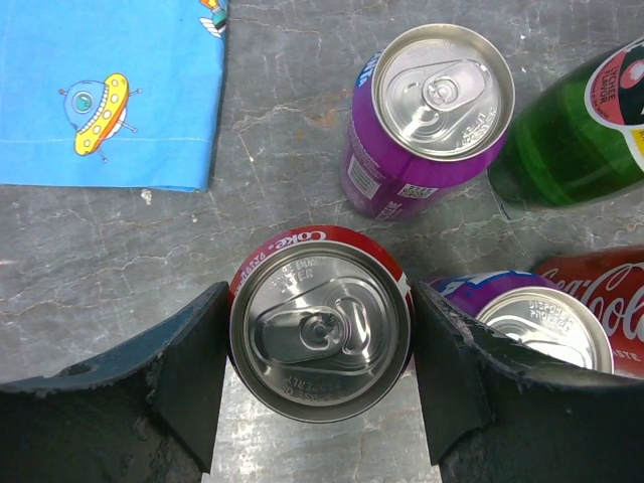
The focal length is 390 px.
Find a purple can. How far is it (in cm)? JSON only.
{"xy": [428, 112], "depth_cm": 14.4}
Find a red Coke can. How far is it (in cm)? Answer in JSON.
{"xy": [320, 322], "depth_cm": 11.8}
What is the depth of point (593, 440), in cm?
4.8
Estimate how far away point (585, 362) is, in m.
0.135
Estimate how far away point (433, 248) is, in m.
0.252
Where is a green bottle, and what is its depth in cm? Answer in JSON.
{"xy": [574, 132], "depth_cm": 17.1}
